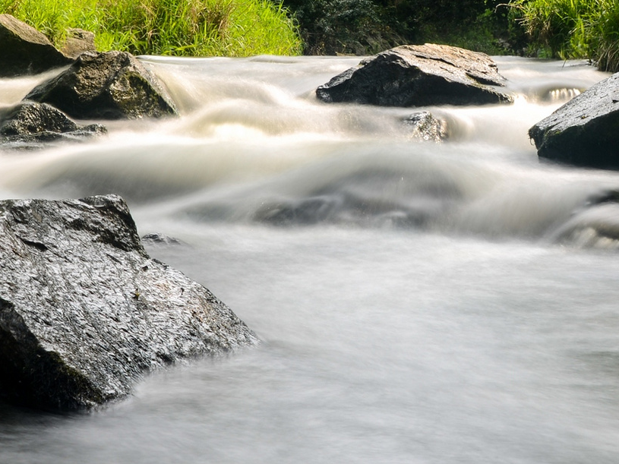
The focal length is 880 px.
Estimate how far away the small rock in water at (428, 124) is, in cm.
616.8
